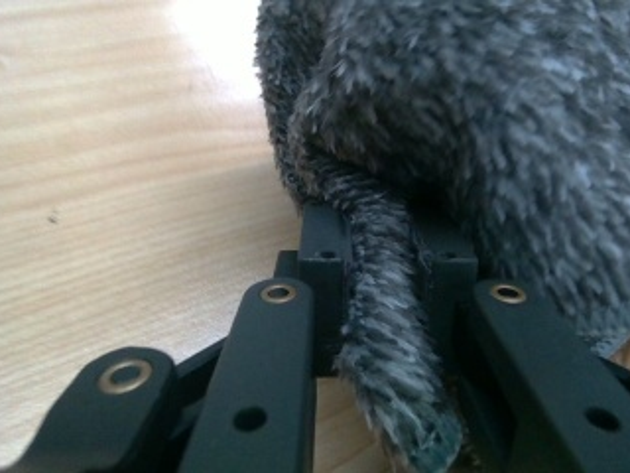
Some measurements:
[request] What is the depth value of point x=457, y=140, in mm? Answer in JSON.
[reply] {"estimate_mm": 82}
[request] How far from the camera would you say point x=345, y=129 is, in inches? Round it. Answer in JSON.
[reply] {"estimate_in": 4}
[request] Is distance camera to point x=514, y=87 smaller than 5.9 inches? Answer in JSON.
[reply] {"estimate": true}
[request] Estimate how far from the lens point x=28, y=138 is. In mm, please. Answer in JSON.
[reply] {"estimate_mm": 174}
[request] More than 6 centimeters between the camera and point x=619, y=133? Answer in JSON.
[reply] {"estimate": true}
